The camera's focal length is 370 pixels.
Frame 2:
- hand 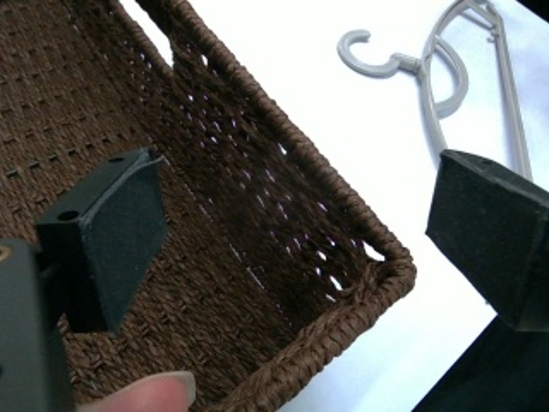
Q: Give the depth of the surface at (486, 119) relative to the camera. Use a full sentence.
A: The surface at (486, 119) appears at a camera distance of 36.0 cm.
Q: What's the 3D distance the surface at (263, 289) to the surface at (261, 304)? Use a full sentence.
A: Taking depth into account, the surface at (263, 289) and the surface at (261, 304) are 1.0 cm apart.
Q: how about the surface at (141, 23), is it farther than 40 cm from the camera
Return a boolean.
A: False
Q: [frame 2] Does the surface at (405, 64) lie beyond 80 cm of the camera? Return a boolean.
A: False
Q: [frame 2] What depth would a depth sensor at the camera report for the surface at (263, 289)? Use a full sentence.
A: From where the picture was taken, the surface at (263, 289) is about 22.6 cm away.
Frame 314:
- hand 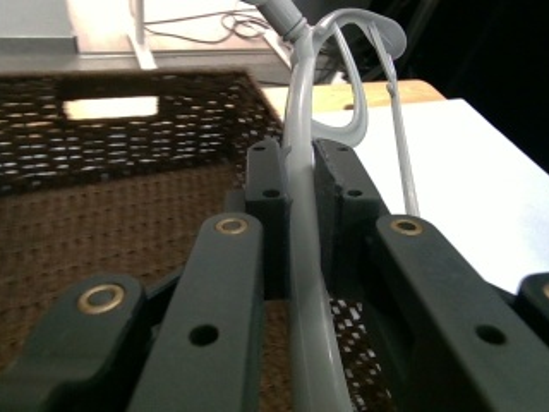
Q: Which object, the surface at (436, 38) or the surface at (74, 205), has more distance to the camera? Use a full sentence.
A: Of the pair the surface at (436, 38) and the surface at (74, 205), the one farther out is the surface at (436, 38).
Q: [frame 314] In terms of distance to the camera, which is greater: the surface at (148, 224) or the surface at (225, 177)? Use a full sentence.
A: Checking the surface at (148, 224) against the surface at (225, 177), the farther from the camera turns out to be the surface at (225, 177).
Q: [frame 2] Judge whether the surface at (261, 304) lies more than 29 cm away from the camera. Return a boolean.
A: False
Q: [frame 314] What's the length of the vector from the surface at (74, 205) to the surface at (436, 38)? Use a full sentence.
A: The distance from the surface at (74, 205) to the surface at (436, 38) is 145.9 cm.
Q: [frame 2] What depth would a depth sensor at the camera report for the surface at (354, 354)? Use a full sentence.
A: Along the camera's viewing axis, the surface at (354, 354) is 22.0 cm out.
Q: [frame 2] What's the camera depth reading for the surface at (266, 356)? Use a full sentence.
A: The depth of the surface at (266, 356) is 20.7 cm.
